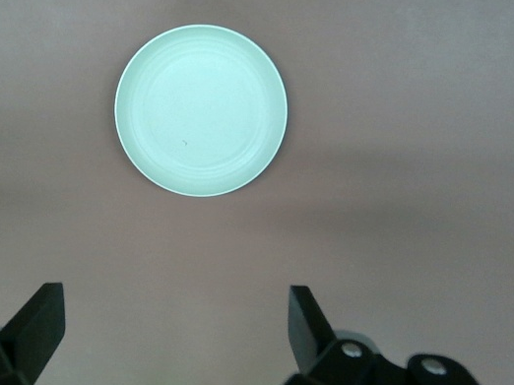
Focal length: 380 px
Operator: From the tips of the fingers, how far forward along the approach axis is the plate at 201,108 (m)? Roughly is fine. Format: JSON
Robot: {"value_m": 0.36}
